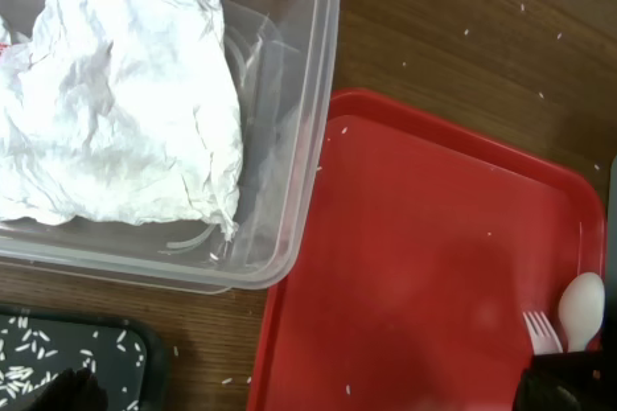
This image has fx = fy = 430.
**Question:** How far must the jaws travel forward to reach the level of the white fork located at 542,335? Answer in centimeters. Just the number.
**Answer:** 21.2

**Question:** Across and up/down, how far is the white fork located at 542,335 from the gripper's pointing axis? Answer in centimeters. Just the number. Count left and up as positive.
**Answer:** [-19.2, -15.4]

